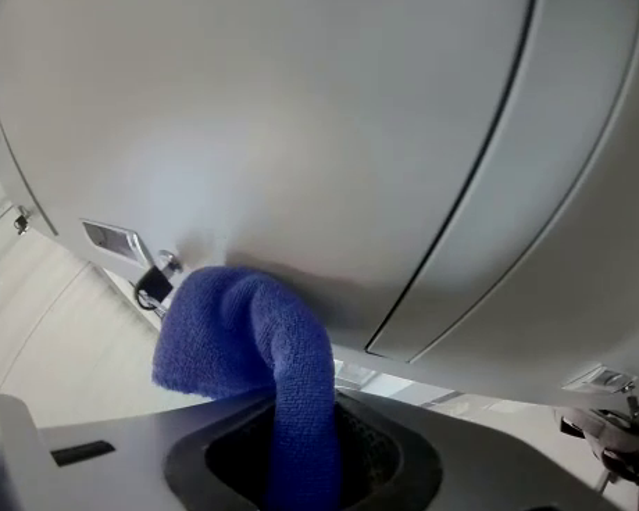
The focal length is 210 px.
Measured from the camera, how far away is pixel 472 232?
67mm

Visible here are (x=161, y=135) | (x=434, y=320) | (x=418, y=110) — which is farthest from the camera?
(x=434, y=320)

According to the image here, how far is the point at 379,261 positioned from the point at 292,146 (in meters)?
0.055

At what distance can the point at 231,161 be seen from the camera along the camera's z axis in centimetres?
7.6

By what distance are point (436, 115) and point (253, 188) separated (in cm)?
6.7

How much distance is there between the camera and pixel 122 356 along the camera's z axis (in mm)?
1491

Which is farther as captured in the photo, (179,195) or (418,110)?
(179,195)

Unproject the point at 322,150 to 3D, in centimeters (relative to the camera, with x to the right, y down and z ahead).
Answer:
(0.1, -3.4, 6.7)

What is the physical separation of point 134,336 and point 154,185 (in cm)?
257.3

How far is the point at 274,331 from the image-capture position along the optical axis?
92 millimetres

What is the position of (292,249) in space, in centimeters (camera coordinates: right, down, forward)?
(-1.2, -0.3, 9.7)

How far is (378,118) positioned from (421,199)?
0.029 meters

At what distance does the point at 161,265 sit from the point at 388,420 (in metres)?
0.169

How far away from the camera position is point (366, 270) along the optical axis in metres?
0.092

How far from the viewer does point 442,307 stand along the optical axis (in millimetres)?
92

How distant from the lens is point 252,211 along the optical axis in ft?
0.294

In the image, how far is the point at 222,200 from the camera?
0.293 ft

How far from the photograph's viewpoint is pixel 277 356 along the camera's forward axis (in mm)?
86

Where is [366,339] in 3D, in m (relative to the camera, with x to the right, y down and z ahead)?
(0.031, 0.054, 0.127)

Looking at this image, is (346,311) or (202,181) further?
(346,311)

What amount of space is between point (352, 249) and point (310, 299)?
4.3 centimetres

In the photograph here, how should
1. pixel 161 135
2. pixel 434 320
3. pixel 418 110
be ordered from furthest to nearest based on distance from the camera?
pixel 434 320 → pixel 161 135 → pixel 418 110

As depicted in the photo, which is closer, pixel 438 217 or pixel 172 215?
pixel 438 217
